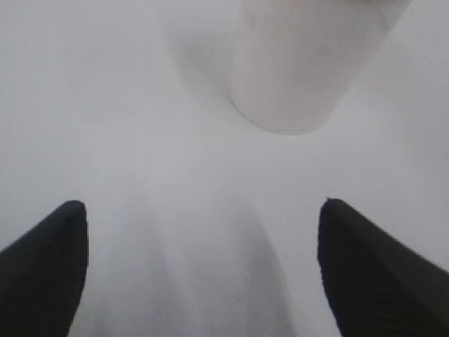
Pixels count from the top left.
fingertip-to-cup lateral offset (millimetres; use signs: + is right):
37
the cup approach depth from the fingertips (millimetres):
30
